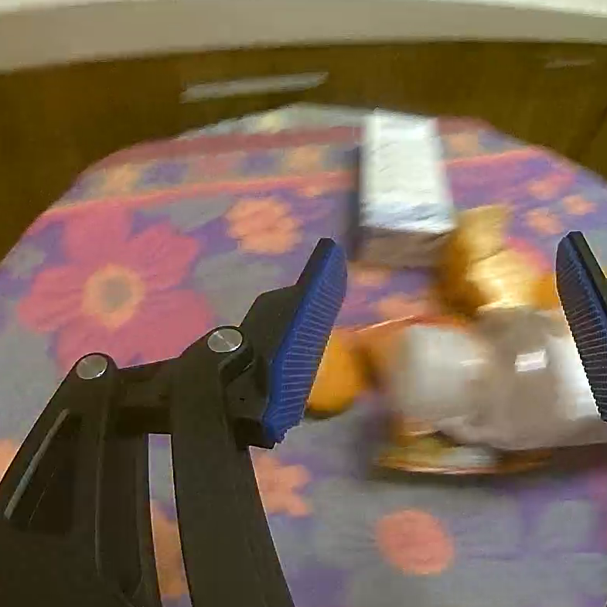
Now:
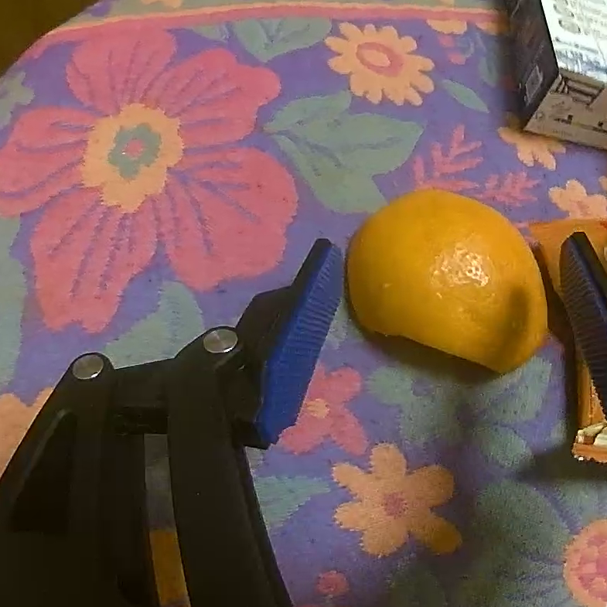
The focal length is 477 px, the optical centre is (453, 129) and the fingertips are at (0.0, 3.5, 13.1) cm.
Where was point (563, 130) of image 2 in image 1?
[390, 260]
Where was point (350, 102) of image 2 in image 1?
[246, 255]
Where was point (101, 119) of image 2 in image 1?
[91, 273]
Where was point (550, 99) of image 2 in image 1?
[374, 242]
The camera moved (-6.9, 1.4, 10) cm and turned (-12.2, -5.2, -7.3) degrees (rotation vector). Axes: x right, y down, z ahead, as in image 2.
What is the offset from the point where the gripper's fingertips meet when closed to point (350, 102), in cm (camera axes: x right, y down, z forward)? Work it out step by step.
Same point in image 1: (246, 255)
Lens distortion: too large to triangulate
Depth: about 19.2 cm
Right of the camera = (x - centre x) * depth / focal length = (350 - 453) * 19.2 / 477 = -4.1 cm
Down from the camera = (y - centre y) * depth / focal length = (102 - 129) * 19.2 / 477 = -1.1 cm
From the fingertips = (right, down, depth) - fingertips = (-4.1, -1.1, 19.2) - (0.0, 3.5, 13.1) = (-4.1, -4.6, 6.1) cm
Between the fingers? no
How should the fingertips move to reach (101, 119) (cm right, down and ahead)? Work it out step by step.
Same point in image 1: (91, 273)
Lens distortion: too large to triangulate
Depth: about 14.4 cm
Right of the camera: about -13.3 cm
Down from the camera: about -0.4 cm
From the fingertips = (right, down, depth) - fingertips = (-13.3, -0.4, 14.4) - (0.0, 3.5, 13.1) = (-13.3, -3.9, 1.3) cm
Between the fingers? no
